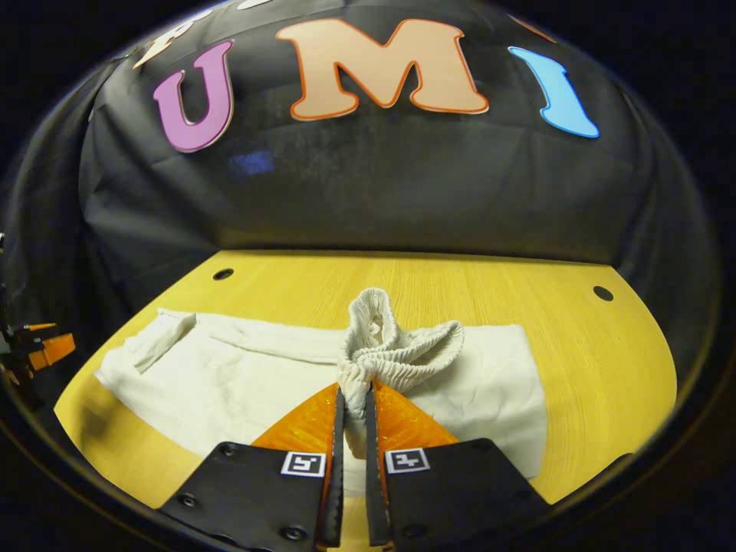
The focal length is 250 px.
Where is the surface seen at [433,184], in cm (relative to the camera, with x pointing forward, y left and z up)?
(43.7, -13.0, 20.2)

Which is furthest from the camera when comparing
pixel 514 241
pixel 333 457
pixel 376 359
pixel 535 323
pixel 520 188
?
pixel 514 241

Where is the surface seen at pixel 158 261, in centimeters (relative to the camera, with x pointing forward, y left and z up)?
(57.2, 66.7, 6.1)

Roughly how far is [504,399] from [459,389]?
0.05 m

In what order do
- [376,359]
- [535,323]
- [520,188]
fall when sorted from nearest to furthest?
1. [376,359]
2. [535,323]
3. [520,188]

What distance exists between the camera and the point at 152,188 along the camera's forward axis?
43.9cm

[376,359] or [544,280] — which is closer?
[376,359]

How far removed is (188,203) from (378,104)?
53.4 centimetres

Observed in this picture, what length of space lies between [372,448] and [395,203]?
1.558ft

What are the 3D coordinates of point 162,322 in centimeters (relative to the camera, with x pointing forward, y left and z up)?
(35.4, 40.9, -10.3)

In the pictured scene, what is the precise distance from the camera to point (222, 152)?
0.41m

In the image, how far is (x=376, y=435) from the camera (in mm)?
81

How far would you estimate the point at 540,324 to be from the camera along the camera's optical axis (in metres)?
0.32

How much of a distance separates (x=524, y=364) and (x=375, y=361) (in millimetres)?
189

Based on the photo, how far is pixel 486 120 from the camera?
328 millimetres

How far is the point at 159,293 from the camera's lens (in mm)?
617

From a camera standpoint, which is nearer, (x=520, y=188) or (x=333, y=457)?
(x=333, y=457)

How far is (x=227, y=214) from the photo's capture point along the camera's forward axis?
52.1 cm

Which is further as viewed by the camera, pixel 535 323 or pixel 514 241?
pixel 514 241

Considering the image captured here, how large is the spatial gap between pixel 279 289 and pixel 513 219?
516 mm

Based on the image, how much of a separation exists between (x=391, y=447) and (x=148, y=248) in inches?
33.79

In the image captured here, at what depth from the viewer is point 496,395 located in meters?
0.19

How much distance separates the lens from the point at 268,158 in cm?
41.7
